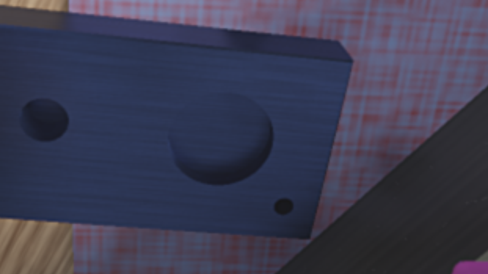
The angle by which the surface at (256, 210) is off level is 0 degrees.
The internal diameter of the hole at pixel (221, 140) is 2.4 centimeters.
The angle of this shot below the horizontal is 60 degrees.
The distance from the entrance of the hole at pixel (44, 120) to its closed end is 0.9 centimeters.
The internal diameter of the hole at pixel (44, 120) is 1.1 centimeters.
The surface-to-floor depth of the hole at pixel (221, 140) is 0.5 centimeters.
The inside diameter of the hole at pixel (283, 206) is 0.5 centimeters.
